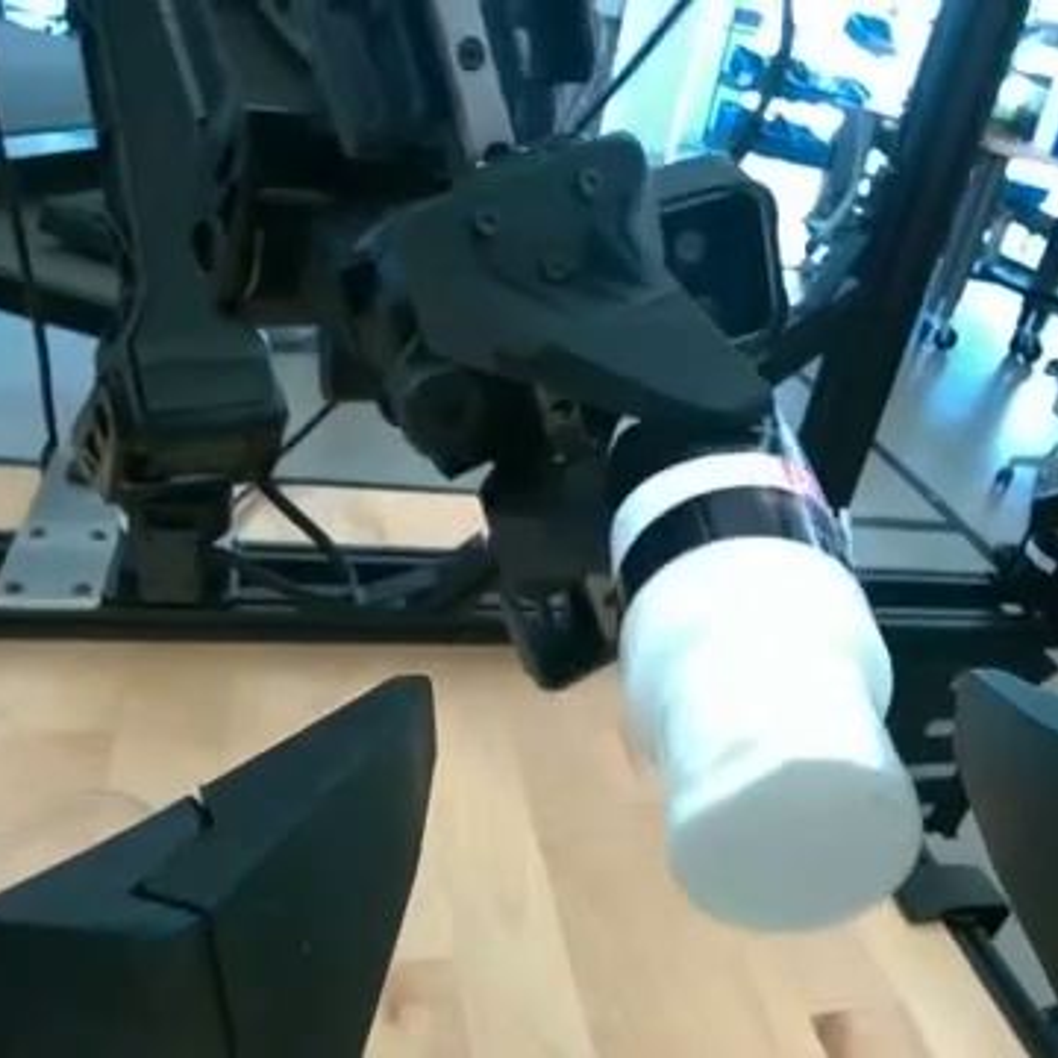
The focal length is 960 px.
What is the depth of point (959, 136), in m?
0.46
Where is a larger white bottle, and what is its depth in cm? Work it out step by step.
Location: (753, 650)
Edge pixels: (628, 694), (884, 643)
Span in the image = sqrt((884 - 628)^2 + (694 - 643)^2) = 261 px
Actual span: about 3.3 cm
Distance from the camera = focal length * actual span / span in the image = 960 * 3.3 / 261 = 12.1 cm
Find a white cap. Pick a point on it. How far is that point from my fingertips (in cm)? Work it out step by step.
Where the fingertips would meet: pixel (689, 705), depth: about 11.0 cm
White cap: pixel (792, 806), depth: about 9.9 cm
Forward = object depth - fingertip depth = 9.9 - 11.0 = -1.1 cm
Right of the fingertips: about 1.0 cm
Down from the fingertips: about 0.9 cm
Distance = sqrt(forward^2 + right^2 + down^2) = sqrt((-1.1)^2 + 1.0^2 + 0.9^2) = 1.7 cm
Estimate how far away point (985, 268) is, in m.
4.63
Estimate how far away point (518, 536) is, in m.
0.21
